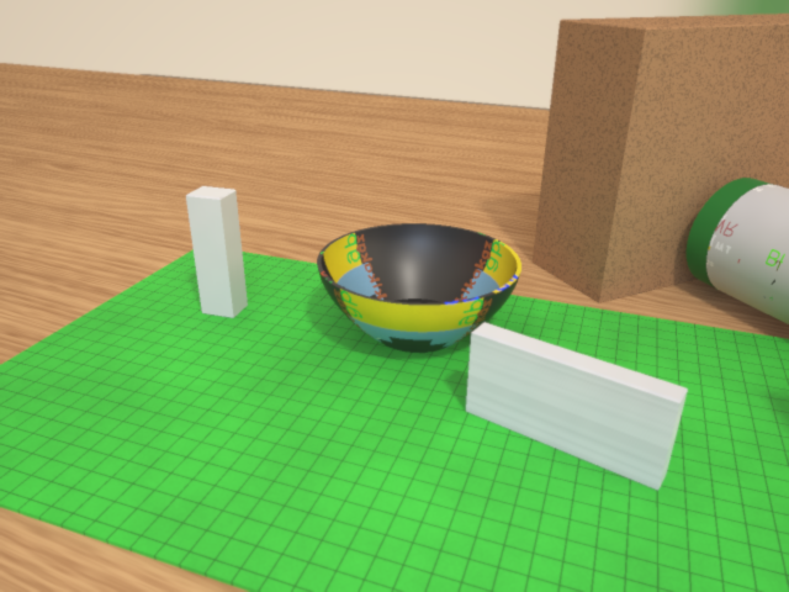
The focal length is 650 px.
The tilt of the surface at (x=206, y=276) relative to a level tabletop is 90 degrees.
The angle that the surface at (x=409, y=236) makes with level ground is 73 degrees.
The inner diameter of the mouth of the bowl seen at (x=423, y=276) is 0.097 meters.
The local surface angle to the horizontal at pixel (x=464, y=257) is 62 degrees.
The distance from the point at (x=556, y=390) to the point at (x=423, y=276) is 0.137 meters.
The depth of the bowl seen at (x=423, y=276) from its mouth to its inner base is 0.036 meters.
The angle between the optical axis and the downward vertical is 63 degrees.
